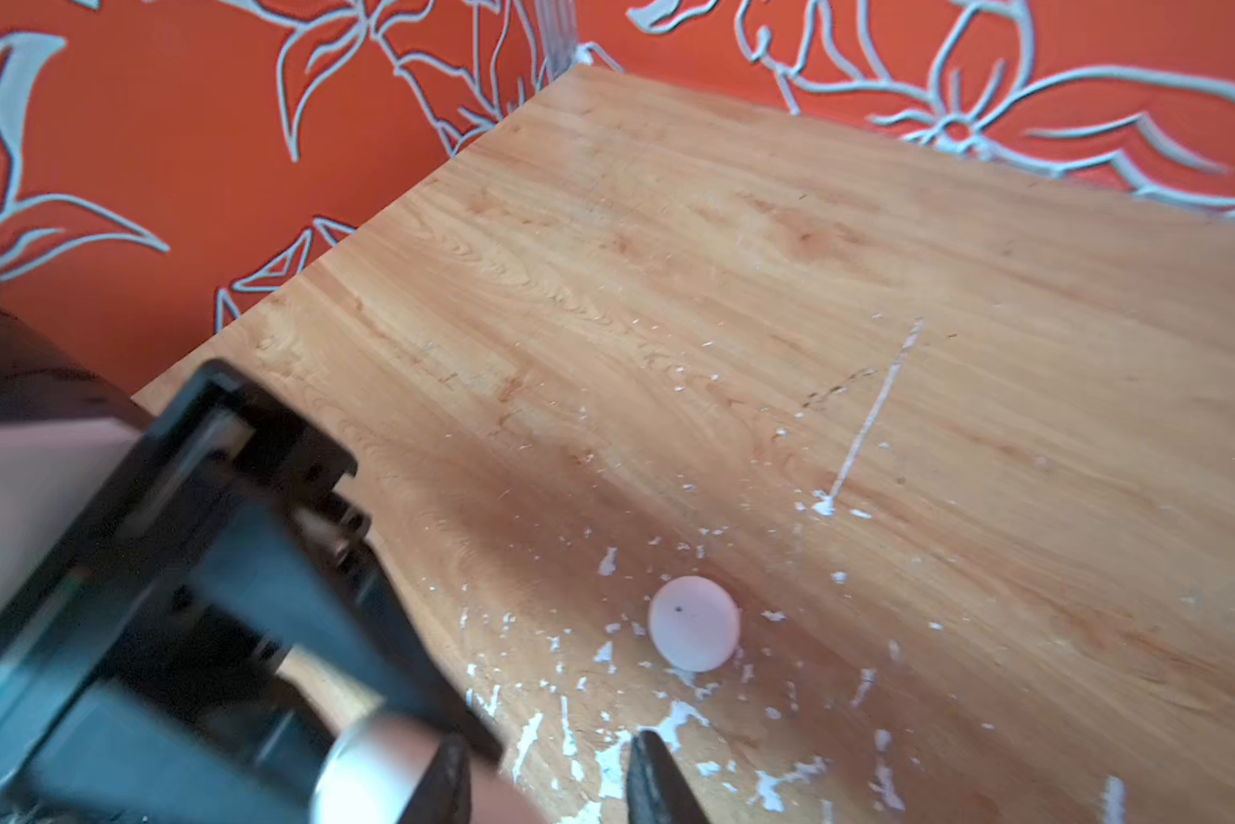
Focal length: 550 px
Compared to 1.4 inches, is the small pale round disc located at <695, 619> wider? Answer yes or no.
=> yes
